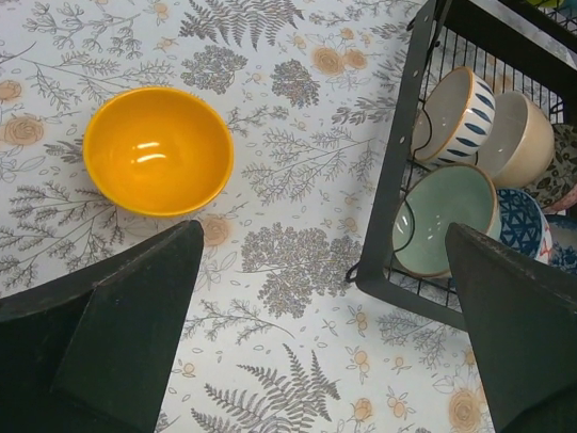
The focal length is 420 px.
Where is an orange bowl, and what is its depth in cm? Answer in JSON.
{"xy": [158, 149], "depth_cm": 35.9}
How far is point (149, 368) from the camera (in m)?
0.107
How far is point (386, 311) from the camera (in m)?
0.422
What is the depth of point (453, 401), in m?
0.417
